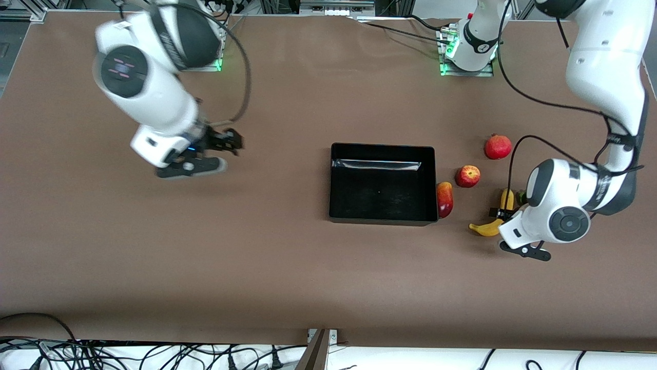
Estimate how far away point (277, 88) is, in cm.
123.3
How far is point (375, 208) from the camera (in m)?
1.083
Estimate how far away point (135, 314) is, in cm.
98.2
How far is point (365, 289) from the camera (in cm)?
100.6
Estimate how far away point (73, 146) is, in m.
1.157
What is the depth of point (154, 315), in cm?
98.3
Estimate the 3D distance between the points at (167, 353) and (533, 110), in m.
1.433
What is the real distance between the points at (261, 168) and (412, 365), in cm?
75.2
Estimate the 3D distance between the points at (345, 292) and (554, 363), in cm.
62.2
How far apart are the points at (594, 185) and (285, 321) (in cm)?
82.5
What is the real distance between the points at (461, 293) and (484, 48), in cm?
82.7
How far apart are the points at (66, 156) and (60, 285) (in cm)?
43.1
